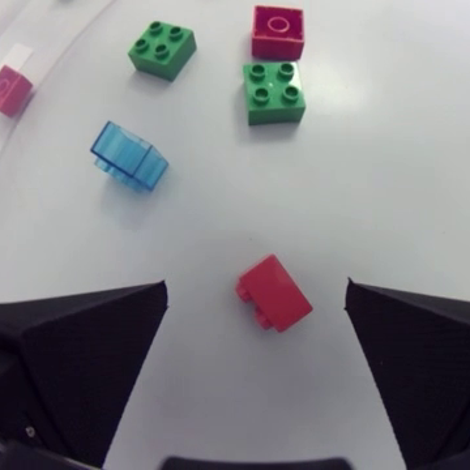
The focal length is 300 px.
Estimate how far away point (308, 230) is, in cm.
16.2
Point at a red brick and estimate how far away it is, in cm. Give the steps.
Position in the image: (274, 294)
Edge pixels: (254, 309), (293, 280)
Size in pixels = sqrt((293 - 254)^2 + (309 - 280)^2) = 49 px
True size: about 2.2 cm
Depth = focal length * true size / size in pixels = 300 * 2.2 / 49 = 13.5 cm
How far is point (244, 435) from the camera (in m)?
0.14
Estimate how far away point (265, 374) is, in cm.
15.1
